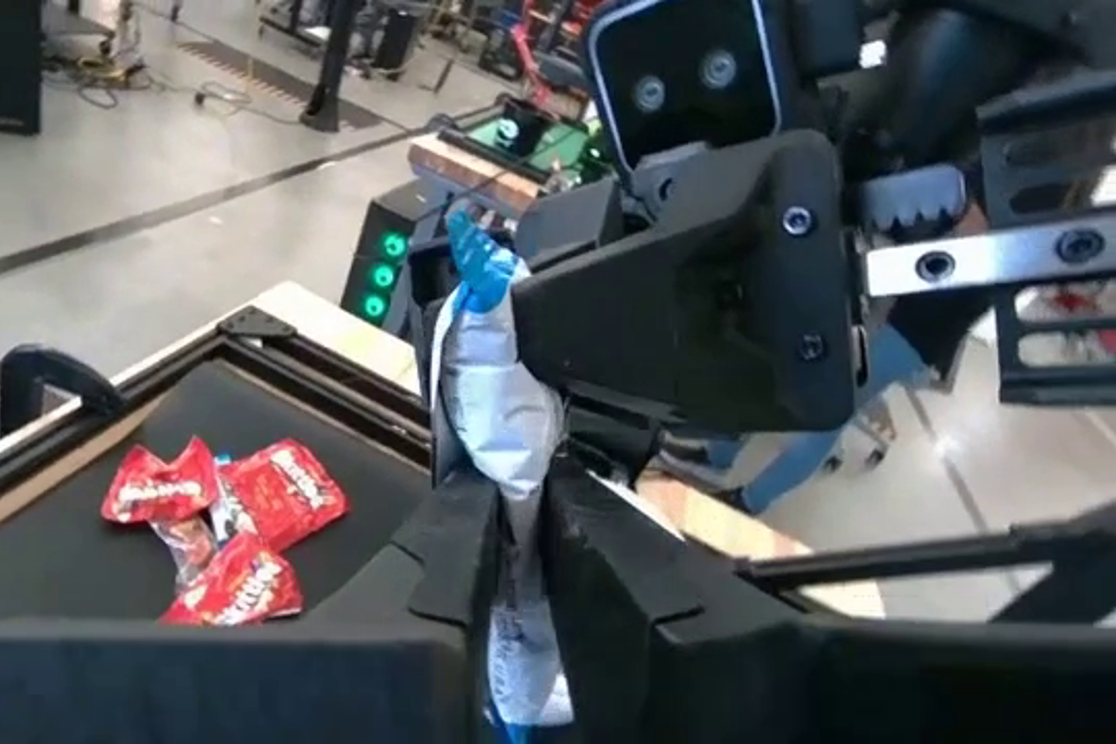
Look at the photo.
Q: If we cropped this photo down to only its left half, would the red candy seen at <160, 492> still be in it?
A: yes
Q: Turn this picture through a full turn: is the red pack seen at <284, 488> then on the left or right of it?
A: left
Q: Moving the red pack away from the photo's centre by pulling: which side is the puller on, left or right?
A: left
